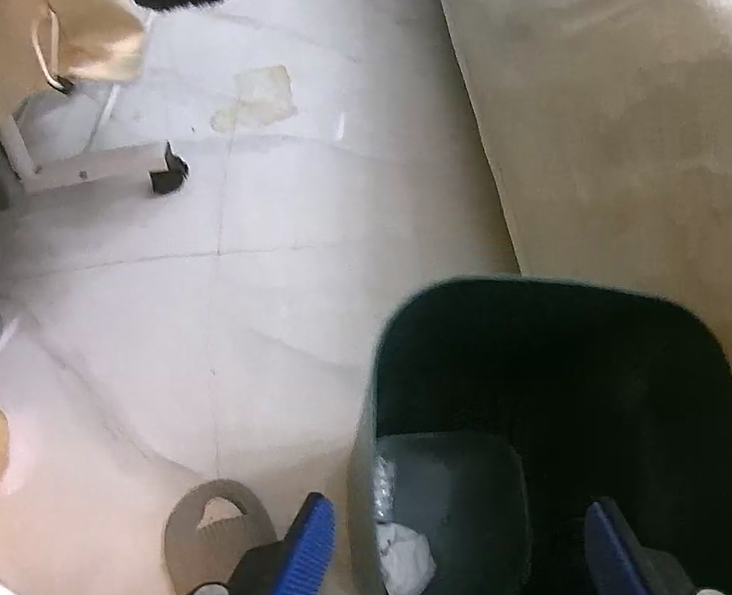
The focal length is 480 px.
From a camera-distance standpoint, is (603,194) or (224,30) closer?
(603,194)

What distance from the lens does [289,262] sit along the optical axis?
54.8 centimetres

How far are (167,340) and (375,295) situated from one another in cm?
23.8

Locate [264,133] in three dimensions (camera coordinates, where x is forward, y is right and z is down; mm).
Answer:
(637, -147, -231)

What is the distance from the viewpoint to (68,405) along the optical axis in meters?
0.442

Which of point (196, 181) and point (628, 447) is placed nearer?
point (628, 447)

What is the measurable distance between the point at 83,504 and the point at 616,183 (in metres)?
0.571

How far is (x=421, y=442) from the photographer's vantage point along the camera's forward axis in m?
0.448

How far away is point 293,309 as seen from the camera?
523mm

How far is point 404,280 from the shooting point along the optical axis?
556 mm

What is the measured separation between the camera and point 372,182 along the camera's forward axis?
61.8cm

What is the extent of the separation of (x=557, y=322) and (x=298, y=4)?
0.845 meters

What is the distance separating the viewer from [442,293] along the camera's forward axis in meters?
0.229

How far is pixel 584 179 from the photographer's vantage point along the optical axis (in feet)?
1.176

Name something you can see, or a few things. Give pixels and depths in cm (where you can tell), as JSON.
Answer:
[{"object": "dark teal trash bin", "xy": [719, 411], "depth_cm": 22.0}, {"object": "grey slipper", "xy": [216, 528], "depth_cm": 41.5}, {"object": "small shiny scrap", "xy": [384, 485]}, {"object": "wheeled rack", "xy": [95, 165], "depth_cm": 51.1}, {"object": "pale tiled floor", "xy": [212, 301], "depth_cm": 51.5}]

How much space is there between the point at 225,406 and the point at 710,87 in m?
0.500

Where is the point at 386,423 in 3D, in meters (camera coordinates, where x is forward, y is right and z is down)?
(0.444, 0.018, 0.119)

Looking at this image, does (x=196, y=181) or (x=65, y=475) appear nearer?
(x=65, y=475)
